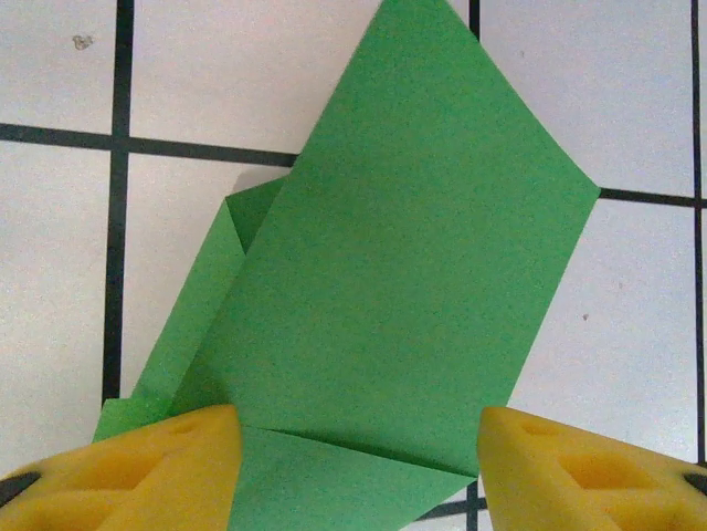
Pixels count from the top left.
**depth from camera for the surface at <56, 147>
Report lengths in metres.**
Somewhere near 0.102 metres.

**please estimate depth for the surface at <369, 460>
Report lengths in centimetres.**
The depth is 11.5 centimetres.

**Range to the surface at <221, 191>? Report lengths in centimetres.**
The camera is 11.3 centimetres from the surface at <221, 191>.

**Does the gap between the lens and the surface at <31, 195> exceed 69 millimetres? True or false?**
true

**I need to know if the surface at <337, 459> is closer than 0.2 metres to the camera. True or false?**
true

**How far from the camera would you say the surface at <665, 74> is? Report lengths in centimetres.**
Its depth is about 16.4 centimetres.

